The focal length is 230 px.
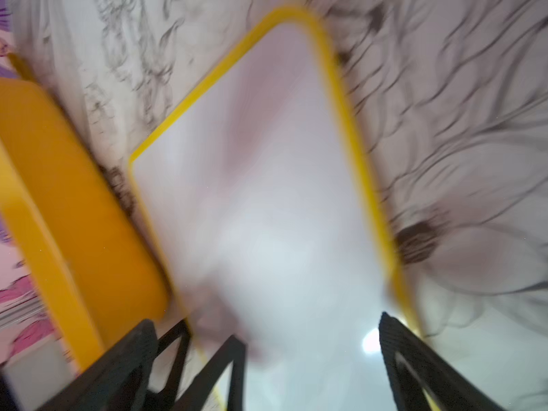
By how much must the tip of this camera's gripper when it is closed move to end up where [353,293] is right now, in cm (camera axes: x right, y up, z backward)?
(4.5, 0.5, -3.0)

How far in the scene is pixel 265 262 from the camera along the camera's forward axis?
0.513 feet

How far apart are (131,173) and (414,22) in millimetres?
245

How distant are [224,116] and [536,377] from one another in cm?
18.0

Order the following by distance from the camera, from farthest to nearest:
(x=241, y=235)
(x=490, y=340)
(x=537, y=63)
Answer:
(x=241, y=235)
(x=490, y=340)
(x=537, y=63)

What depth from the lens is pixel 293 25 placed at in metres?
0.105

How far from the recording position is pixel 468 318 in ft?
0.326

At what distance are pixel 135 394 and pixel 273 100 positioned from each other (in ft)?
0.426

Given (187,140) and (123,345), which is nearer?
(123,345)

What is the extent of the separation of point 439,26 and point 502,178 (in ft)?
0.173

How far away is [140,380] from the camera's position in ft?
0.277

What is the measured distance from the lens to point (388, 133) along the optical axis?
0.096m

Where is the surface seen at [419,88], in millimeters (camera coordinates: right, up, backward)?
(54, 40, -86)

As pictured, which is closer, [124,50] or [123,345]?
[123,345]

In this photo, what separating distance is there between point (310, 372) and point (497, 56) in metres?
0.181

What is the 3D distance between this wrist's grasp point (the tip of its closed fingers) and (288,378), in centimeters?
11.1

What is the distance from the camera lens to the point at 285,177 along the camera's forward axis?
0.129 meters

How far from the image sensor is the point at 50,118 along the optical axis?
0.251 metres

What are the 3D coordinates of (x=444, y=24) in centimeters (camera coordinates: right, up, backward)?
(5.7, 5.7, -7.8)

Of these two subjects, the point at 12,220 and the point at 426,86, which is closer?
the point at 426,86

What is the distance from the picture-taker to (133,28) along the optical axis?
16.6 cm

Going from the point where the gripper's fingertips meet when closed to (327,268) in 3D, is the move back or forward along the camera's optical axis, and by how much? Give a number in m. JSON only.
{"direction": "forward", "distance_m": 0.034}

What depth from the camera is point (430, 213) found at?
9.6 cm

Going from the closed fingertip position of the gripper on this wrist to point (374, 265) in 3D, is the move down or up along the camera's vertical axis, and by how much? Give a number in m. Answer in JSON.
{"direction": "up", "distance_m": 0.022}

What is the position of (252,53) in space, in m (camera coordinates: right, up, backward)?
(-0.011, 0.074, -0.119)

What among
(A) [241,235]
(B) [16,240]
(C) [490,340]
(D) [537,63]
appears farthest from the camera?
(B) [16,240]

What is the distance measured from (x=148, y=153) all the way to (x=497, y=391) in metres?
0.255
